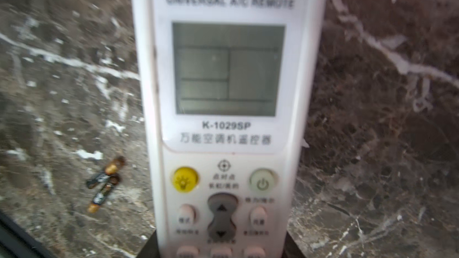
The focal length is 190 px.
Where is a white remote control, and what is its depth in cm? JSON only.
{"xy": [229, 15], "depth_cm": 4.6}
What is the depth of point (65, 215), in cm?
20.9
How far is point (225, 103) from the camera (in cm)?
5.3
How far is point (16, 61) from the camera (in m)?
0.195
